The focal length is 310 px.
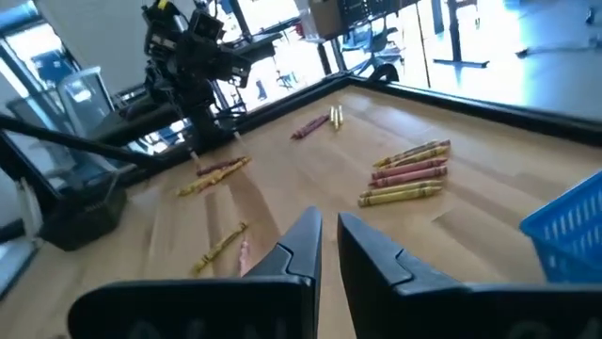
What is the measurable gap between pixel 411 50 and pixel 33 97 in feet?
13.33

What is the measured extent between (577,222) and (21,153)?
0.85 meters

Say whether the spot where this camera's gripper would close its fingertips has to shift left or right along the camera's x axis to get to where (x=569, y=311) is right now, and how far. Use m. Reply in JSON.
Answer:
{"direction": "right", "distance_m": 0.022}

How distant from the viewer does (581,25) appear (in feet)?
9.13

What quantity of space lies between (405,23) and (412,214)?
387.9cm

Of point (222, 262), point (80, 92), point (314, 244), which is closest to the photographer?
point (314, 244)

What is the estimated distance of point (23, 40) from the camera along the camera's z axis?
2765 mm

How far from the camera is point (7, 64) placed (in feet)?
9.18

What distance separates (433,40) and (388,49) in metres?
0.54

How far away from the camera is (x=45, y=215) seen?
627 millimetres

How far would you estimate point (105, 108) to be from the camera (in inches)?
81.18

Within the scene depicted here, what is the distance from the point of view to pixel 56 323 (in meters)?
0.36

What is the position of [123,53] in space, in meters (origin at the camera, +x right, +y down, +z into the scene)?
(-1.707, -1.088, 2.828)

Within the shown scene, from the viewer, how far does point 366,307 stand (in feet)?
0.24

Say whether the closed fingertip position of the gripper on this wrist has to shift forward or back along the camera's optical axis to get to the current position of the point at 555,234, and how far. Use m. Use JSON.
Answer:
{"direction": "forward", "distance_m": 0.093}

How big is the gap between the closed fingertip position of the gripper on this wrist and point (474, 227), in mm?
219

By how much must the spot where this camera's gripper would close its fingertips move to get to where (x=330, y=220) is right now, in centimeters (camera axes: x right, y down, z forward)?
(1.7, 4.0, 24.2)

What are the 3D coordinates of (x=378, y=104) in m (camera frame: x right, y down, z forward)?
(0.142, -0.127, 0.601)

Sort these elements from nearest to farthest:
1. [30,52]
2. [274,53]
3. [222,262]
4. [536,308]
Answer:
[536,308]
[222,262]
[274,53]
[30,52]

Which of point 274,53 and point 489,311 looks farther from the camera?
point 274,53

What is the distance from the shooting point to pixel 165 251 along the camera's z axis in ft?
1.35

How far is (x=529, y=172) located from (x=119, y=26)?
3363 mm

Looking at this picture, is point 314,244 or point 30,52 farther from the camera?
point 30,52

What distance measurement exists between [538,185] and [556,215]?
0.347 ft

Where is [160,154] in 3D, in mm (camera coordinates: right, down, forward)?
(-344, -35, 716)

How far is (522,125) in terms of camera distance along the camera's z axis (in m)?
0.37

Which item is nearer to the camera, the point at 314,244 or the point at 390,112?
the point at 314,244
